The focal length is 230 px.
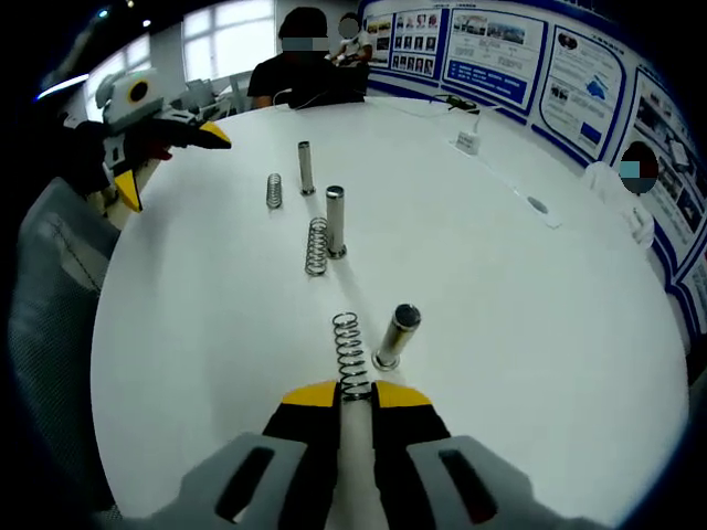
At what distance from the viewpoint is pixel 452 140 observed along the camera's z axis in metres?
0.387

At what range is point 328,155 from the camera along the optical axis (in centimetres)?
29.6

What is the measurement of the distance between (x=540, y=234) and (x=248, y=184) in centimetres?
36.7

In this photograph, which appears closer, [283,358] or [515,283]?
[283,358]

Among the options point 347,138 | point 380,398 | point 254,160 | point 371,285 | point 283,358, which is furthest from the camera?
point 347,138

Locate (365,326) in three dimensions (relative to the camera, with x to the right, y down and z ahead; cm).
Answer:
(0.5, 3.4, 14.6)

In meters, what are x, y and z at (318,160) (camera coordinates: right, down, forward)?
(-0.052, -0.150, 0.284)

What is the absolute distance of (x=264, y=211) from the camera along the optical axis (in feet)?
0.698

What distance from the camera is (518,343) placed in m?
0.138

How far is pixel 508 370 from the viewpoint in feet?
0.414

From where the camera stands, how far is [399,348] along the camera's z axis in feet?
0.336

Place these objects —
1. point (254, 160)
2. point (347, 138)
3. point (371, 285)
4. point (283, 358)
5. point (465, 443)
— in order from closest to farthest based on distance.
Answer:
point (465, 443) < point (283, 358) < point (371, 285) < point (254, 160) < point (347, 138)

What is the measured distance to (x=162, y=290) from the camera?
0.488ft

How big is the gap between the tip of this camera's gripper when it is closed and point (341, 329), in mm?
34

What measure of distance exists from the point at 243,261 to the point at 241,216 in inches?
2.42

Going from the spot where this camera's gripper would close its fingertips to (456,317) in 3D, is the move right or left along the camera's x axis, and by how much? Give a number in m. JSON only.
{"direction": "right", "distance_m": 0.066}

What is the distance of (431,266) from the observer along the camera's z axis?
7.05 inches

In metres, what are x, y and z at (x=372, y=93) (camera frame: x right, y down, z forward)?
(0.258, -2.966, 3.005)

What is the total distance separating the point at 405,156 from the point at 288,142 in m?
0.189

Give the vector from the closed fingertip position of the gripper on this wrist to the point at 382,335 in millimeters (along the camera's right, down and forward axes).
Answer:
(12, -22, 17)

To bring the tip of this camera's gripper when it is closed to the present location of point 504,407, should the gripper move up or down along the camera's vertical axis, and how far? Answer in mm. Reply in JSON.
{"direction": "down", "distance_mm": 27}

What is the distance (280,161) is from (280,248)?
0.172 meters

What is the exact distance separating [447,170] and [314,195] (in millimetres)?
196

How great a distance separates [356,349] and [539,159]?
71.9 cm

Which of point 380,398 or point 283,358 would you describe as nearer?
point 380,398

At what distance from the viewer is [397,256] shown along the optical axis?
0.184 metres
